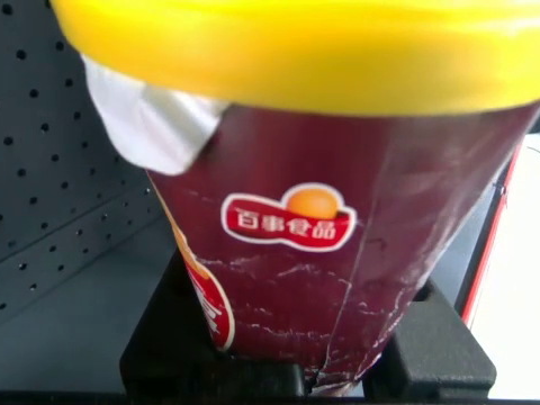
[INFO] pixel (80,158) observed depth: 27.5 cm
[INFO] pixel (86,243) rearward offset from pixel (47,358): 5.5 cm
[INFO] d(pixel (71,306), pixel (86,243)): 5.4 cm
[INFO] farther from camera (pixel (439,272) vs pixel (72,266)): pixel (439,272)
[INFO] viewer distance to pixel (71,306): 29.2 cm
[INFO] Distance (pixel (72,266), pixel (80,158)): 9.8 cm
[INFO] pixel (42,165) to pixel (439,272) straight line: 36.8 cm
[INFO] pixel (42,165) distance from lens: 25.2 cm
